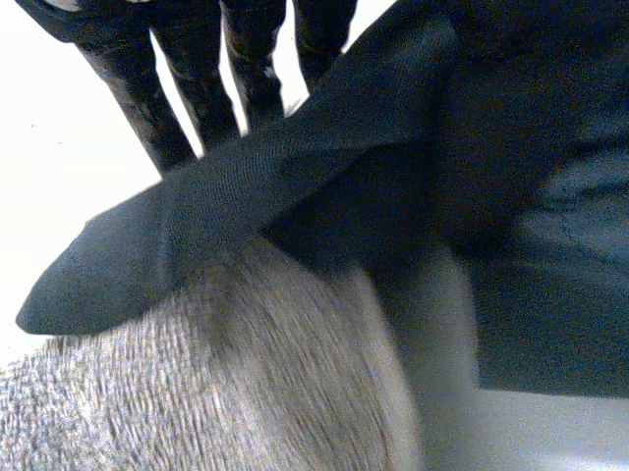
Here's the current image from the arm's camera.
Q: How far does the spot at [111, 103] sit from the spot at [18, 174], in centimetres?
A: 13.5 cm
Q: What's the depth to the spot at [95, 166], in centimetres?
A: 47.1 cm
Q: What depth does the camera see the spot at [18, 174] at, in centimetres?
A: 42.7 cm
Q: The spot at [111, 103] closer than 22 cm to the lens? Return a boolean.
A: false
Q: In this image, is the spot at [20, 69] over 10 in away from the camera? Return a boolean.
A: true
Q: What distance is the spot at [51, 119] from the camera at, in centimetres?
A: 44.4 cm
